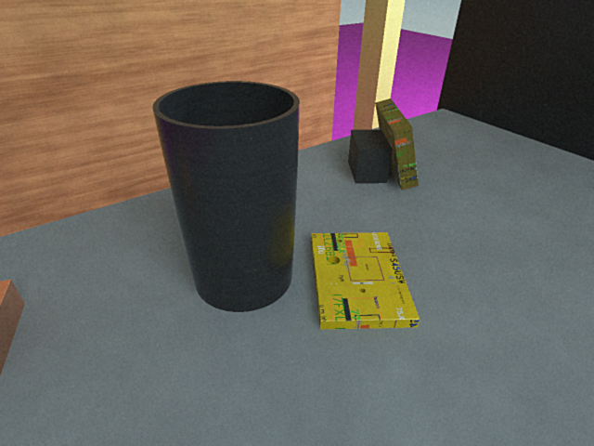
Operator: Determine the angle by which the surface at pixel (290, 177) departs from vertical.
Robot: 2°
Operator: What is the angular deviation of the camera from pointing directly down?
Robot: 55°
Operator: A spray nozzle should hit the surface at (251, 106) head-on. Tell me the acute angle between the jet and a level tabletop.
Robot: 1°
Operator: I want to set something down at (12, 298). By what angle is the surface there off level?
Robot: 90°
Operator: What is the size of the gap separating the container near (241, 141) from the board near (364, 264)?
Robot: 1.9 centimetres
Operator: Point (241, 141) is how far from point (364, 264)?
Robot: 17.2 centimetres
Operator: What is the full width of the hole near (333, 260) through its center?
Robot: 1.1 centimetres
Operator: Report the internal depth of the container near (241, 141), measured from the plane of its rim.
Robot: 14.9 centimetres
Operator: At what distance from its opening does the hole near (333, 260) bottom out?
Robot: 0.7 centimetres
